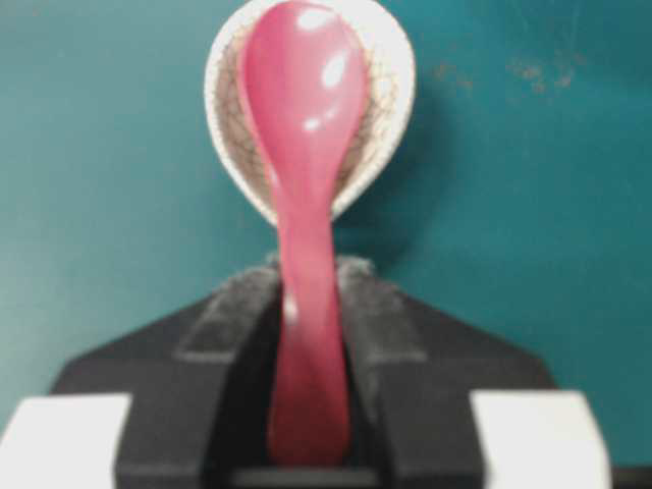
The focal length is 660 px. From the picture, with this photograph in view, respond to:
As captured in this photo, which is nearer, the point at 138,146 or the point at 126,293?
the point at 126,293

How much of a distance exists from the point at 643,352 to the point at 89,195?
0.174 metres

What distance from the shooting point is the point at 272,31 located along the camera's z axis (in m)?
0.201

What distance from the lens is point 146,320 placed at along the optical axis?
19.1cm

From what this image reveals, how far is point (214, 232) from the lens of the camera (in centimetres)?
20.6

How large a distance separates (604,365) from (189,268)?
0.402 ft

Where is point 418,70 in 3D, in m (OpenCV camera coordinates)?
(0.034, -0.066, 0.237)

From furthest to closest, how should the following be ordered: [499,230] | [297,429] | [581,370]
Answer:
[499,230]
[581,370]
[297,429]

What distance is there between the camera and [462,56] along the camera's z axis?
24.0 cm

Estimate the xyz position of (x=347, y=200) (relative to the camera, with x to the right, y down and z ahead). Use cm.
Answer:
(0.7, -1.5, 18.2)

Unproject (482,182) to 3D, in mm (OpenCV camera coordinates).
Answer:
(52, -23, 214)

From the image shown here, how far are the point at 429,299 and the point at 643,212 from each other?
0.076 meters

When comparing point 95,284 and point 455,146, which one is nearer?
point 95,284

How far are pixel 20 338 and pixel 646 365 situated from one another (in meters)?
0.177

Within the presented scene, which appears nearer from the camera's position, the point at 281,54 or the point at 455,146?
the point at 281,54

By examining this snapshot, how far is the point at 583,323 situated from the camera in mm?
191

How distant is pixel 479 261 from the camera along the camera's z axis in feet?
0.658

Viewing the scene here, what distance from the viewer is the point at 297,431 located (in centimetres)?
14.2

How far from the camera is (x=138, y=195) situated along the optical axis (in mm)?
212

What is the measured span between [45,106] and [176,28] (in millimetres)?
56

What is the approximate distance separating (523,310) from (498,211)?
3.4 centimetres

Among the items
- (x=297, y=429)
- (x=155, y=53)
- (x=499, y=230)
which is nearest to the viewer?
(x=297, y=429)

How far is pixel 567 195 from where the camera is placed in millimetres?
212
